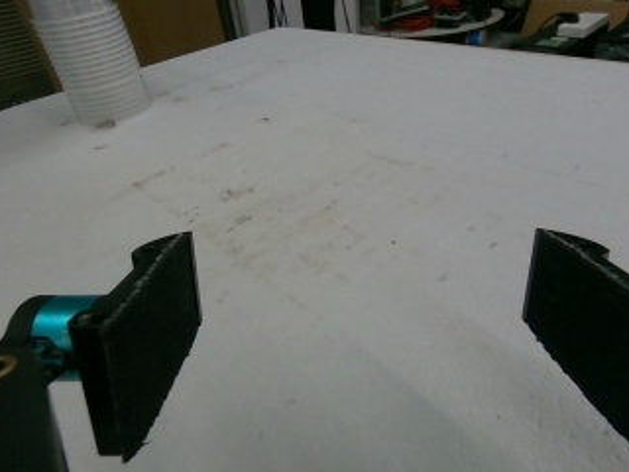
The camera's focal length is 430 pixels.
Is the spot at (433, 71) nearer than 210 mm to the camera or not? No
How far away does the spot at (52, 278) sit from the point where this was shot? Depth: 214 mm.
The spot at (65, 140) and the spot at (478, 390): which is further from the camera? That would be the spot at (65, 140).
Compared to the spot at (517, 152), how much farther from the lens is the spot at (515, 87)? Just about 85 mm.
Say how far the spot at (270, 144) is from the spot at (478, 390). Looks like 224 mm.
